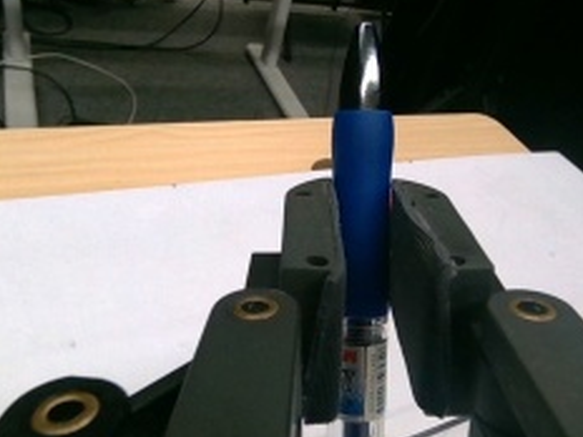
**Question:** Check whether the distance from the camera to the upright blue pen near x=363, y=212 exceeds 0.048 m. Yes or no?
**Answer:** Yes

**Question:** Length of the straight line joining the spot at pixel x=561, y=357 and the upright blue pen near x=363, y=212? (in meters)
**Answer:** About 0.046 m

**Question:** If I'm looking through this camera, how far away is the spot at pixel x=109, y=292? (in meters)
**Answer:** About 0.299 m

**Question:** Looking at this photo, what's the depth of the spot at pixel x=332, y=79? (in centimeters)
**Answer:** About 185.4 cm

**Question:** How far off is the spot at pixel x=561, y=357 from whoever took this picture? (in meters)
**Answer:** About 0.062 m

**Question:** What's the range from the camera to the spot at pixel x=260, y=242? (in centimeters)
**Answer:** About 35.1 cm

